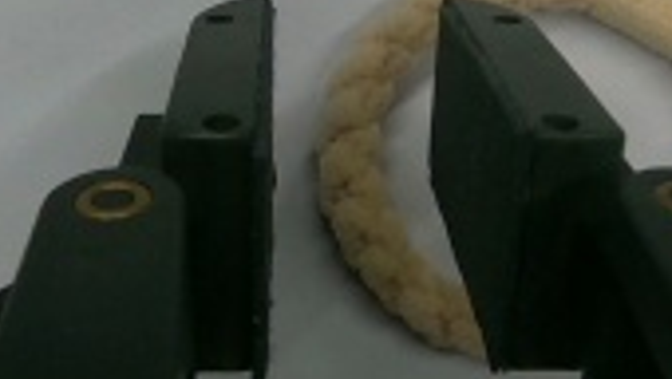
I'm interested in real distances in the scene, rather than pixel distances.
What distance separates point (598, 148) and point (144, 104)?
2.77 inches

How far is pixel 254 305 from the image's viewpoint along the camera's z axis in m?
0.083

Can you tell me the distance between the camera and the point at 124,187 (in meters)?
0.076

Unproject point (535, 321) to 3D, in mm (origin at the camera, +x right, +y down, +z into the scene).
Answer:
(19, 13, 85)

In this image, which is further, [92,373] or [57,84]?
[57,84]

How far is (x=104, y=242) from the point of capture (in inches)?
2.71

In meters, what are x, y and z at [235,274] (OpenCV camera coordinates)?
(-0.010, 0.008, 0.082)

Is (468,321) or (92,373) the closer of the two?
(92,373)

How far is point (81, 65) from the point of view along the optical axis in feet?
0.413

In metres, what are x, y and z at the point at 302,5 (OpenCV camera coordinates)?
(-0.005, -0.027, 0.126)

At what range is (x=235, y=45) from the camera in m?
0.094

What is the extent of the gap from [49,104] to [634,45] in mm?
86

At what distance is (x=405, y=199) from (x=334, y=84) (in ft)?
0.062

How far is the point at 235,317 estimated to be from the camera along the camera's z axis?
0.274 ft

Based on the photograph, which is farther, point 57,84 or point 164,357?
point 57,84

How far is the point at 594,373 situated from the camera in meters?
0.081

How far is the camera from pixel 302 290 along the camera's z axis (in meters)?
0.120

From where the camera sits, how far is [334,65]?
4.91 inches

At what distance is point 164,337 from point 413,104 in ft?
0.233

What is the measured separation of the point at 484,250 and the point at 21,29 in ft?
0.260
